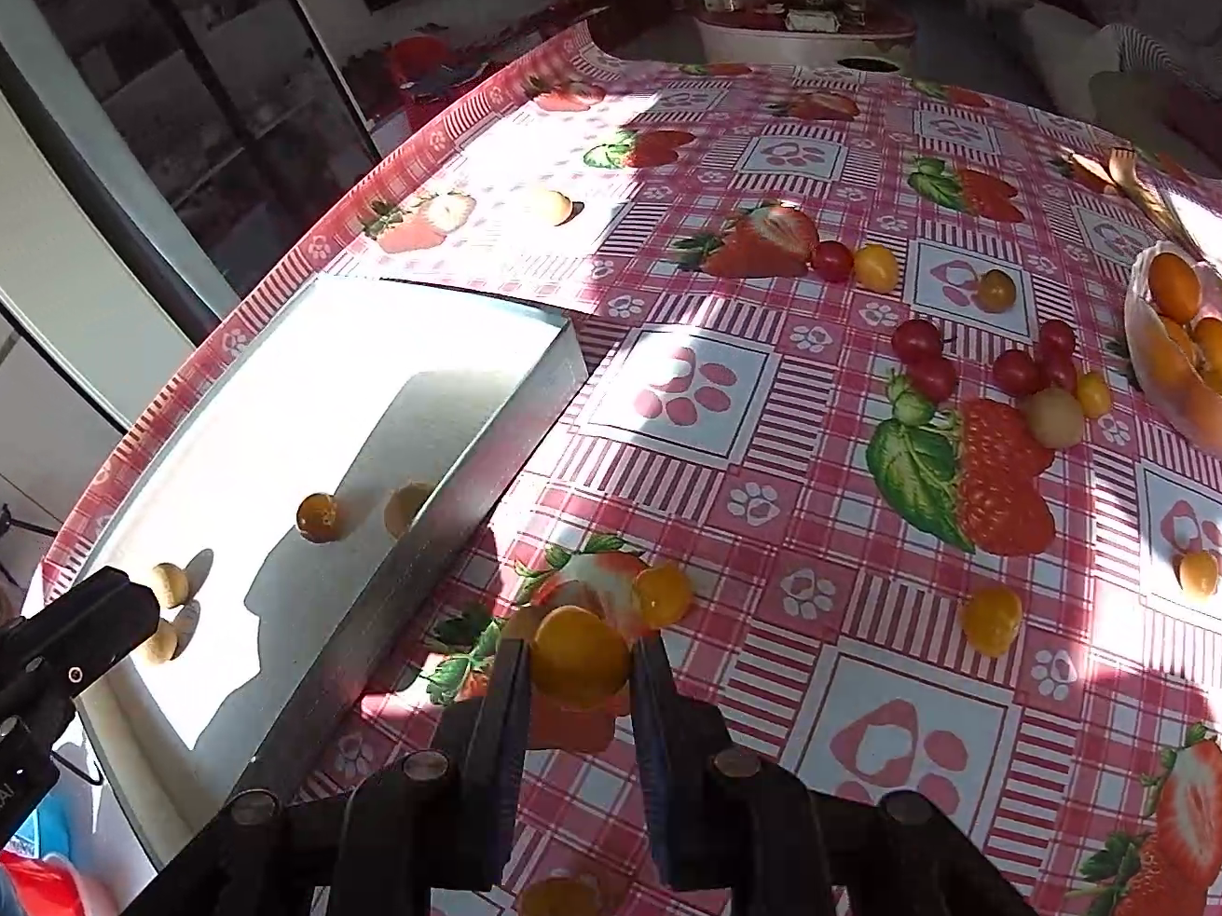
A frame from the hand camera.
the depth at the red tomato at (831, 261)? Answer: 24.2cm
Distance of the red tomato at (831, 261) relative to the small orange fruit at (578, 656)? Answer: 23.4cm
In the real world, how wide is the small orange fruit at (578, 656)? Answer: 2.2cm
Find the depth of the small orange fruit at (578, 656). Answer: 11.7cm
